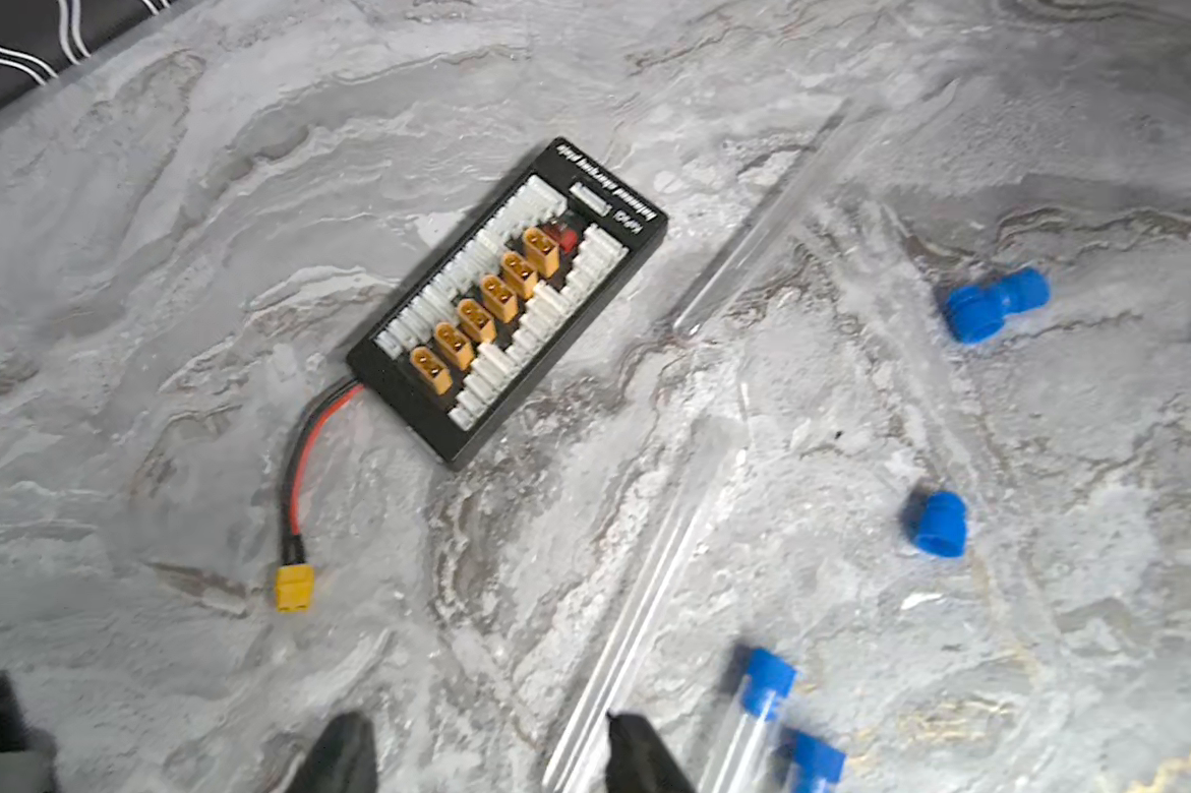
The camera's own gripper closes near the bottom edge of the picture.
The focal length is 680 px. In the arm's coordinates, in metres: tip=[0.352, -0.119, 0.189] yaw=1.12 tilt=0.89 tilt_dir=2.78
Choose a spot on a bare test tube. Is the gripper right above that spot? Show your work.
Bare test tube: at (643, 621)
Spot straight below the gripper: (551, 720)
Gap right in the image: about 0.037 m
Gap up in the image: about 0.032 m
Image right, in the arm's axes = (cos(yaw), sin(yaw)) = (cos(1.12), sin(1.12)) = (0.436, 0.900)
Image up, in the arm's axes = (-sin(yaw), cos(yaw)) = (-0.900, 0.436)
Move = gap right * image right + gap up * image up = 0.037 * (0.436, 0.900) + 0.032 * (-0.900, 0.436) = (-0.013, 0.047) m
Target = tip + move = (0.352, -0.119) + (-0.013, 0.047) = (0.339, -0.072) m
Distance to move = sqrt((-0.013)^2 + 0.047^2) = 0.049 m
Lined up (within 0.02 m)? 0.049 >= 0.02, so no
